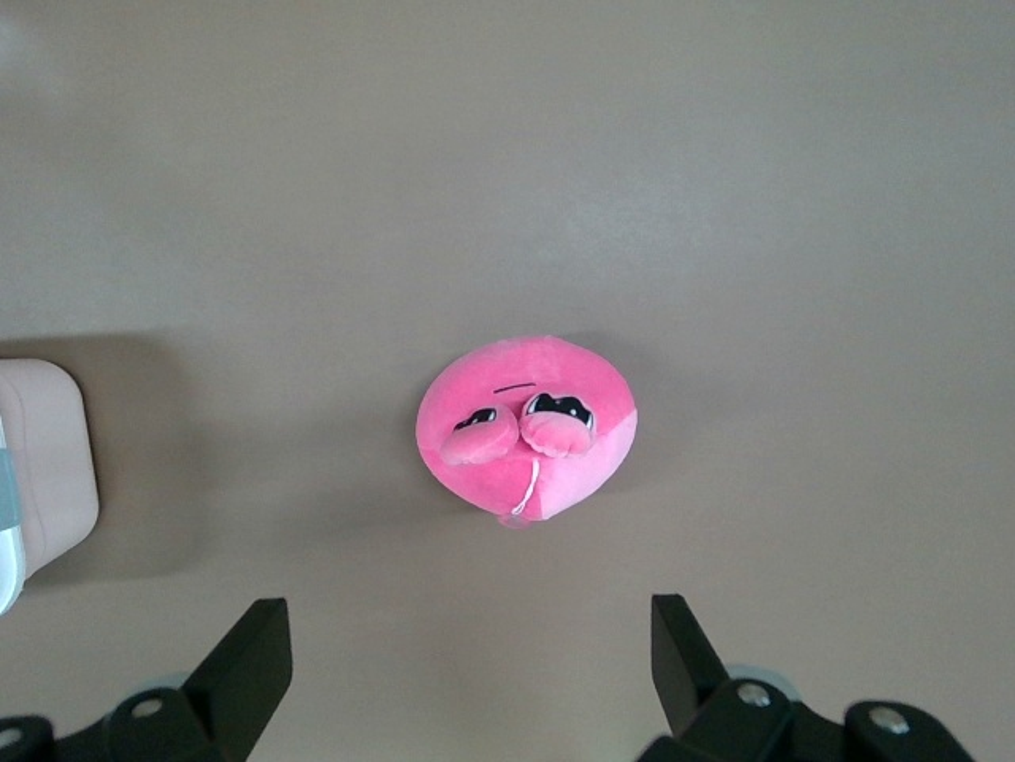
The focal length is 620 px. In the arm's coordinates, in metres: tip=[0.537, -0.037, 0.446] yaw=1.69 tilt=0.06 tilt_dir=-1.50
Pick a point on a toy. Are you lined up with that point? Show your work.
Toy: at (527, 421)
Spot straight below the gripper: (514, 425)
Offset right in the image ≈ 0.009 m
Offset up in the image ≈ 0.002 m
Image right, in the arm's axes = (cos(yaw), sin(yaw)) = (cos(1.69), sin(1.69)) = (-0.119, 0.993)
Image up, in the arm's axes = (-sin(yaw), cos(yaw)) = (-0.993, -0.119)
Move = offset right * image right + offset up * image up = 0.009 * (-0.119, 0.993) + 0.002 * (-0.993, -0.119) = (-0.003, 0.009) m
Goal = tip + move = (0.537, -0.037) + (-0.003, 0.009) = (0.534, -0.028) m
Distance to move = sqrt((-0.003)^2 + 0.009^2) = 0.009 m
Lined up (within 0.02 m)? 0.009 < 0.02, so yes
